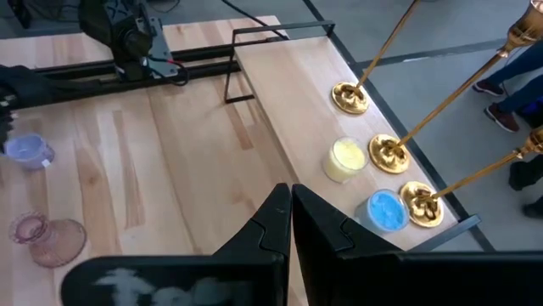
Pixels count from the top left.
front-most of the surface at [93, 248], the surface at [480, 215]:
the surface at [93, 248]
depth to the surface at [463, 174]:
1789mm
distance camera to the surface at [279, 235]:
66mm
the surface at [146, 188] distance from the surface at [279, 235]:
460mm
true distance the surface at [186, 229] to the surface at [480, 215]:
1872mm
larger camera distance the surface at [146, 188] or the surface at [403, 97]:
the surface at [403, 97]
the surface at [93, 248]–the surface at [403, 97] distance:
2129mm
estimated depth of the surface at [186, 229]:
451mm
